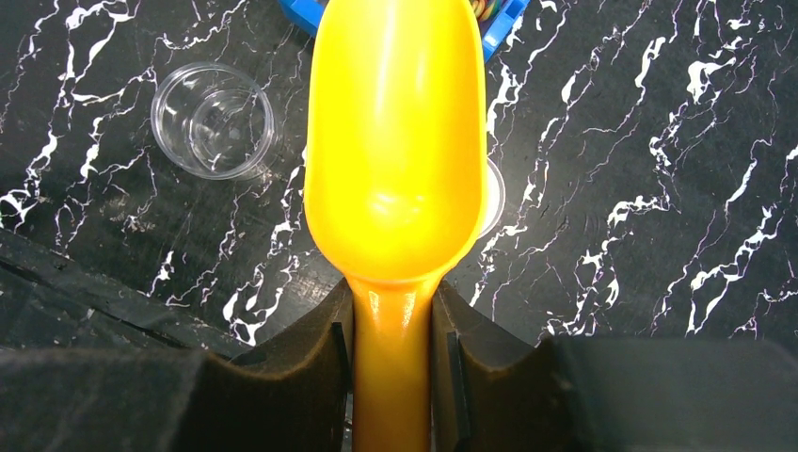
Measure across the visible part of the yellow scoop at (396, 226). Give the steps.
Real span ≈ 5.3 cm
Edges: (309, 226), (479, 226)
Span in the image = 479 − 309 = 170 px
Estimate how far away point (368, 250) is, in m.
0.130
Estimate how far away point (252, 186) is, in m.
0.355
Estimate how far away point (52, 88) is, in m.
0.338
